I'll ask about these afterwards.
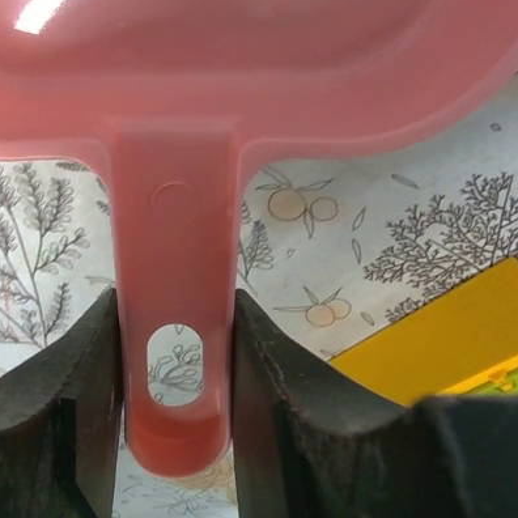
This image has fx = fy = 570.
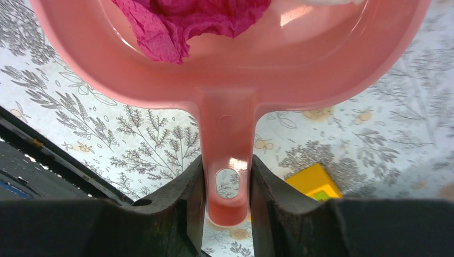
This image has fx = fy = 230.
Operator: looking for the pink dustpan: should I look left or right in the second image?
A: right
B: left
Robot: A
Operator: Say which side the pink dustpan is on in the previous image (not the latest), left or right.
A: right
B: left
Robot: B
